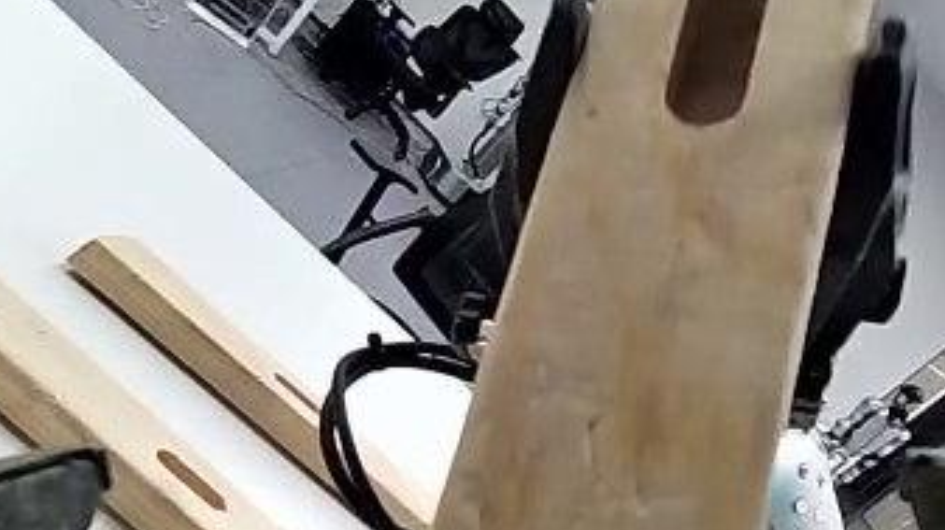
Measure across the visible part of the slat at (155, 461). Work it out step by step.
Physical span ≈ 3.8 cm
Opposite edges: (114, 509), (179, 434)
Apparent span = √((179 - 114)² + (509 - 434)²) = 99 px
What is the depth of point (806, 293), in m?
0.097
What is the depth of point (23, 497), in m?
0.075
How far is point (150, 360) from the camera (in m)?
0.387
